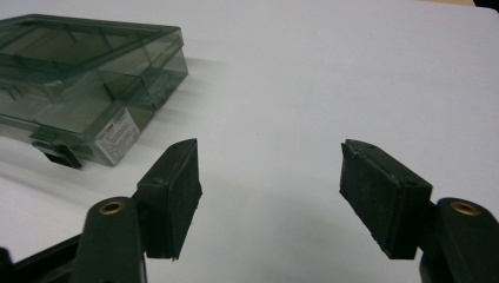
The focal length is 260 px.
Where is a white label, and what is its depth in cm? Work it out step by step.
Position in the image: (118, 135)
Edges: (103, 152), (133, 120)
Apparent size = √((133 - 103)² + (152 - 120)²) = 44 px
Physical size ≈ 3.4 cm
Depth = focal length · physical size / apparent size = 260 · 3.4 / 44 = 20.1 cm
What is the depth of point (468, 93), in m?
0.22
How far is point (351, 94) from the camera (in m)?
0.23
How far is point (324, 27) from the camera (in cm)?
30.1
